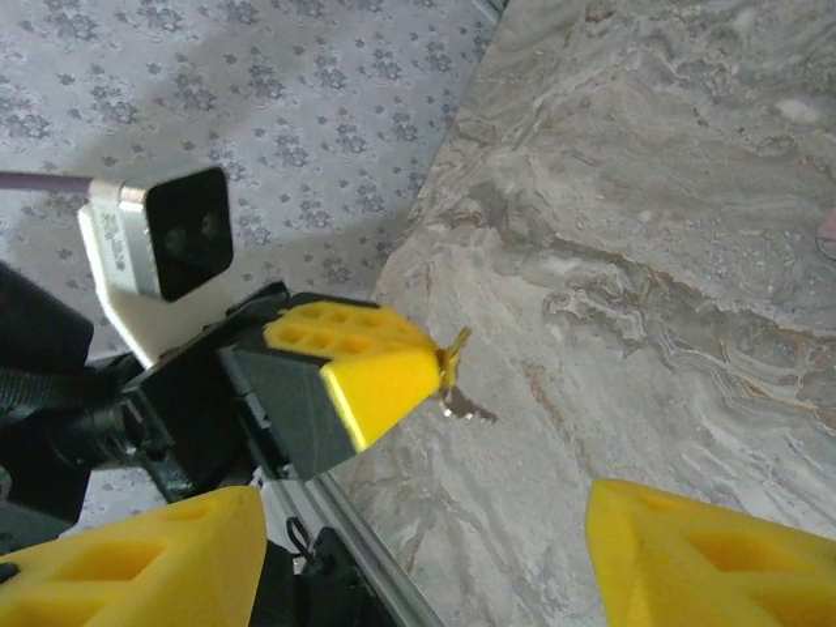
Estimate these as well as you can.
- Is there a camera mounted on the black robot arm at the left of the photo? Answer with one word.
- Yes
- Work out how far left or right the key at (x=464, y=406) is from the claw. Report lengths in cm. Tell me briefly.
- Close to 4.2 cm right.
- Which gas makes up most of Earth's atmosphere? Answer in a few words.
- Nitrogen gas
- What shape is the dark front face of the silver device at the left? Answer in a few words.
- A rounded rectangle
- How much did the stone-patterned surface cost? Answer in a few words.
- Can't tell from the photo
